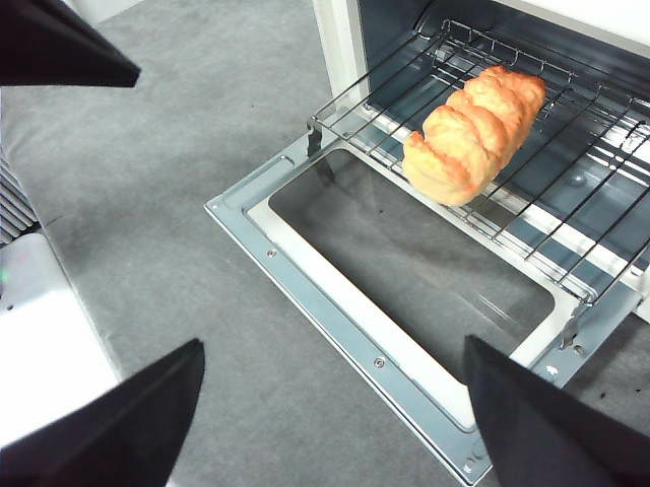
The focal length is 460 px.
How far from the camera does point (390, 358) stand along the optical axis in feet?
0.986

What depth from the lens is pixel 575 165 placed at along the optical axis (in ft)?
1.218

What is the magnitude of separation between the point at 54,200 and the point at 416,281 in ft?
1.286

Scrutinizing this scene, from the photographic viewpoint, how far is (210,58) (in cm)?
58.8

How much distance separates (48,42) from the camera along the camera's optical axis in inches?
4.75

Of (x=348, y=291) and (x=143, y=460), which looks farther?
(x=348, y=291)

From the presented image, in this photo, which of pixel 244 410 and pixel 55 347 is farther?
pixel 55 347

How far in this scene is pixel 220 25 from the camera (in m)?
0.627

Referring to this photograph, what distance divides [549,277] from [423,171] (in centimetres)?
11.2

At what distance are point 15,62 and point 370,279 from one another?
29.0 cm

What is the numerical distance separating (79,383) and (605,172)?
449 mm

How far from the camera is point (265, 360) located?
0.352 m

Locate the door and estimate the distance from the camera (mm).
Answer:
(335, 316), 321 mm

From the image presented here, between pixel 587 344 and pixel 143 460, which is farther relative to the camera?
pixel 587 344

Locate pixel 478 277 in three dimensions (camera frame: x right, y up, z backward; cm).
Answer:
(11.5, -2.8, -36.1)

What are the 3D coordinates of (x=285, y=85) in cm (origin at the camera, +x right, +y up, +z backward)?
(-5.5, 18.2, -53.3)

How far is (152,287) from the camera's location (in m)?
0.406

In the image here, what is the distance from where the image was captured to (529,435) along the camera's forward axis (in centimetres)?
8.8
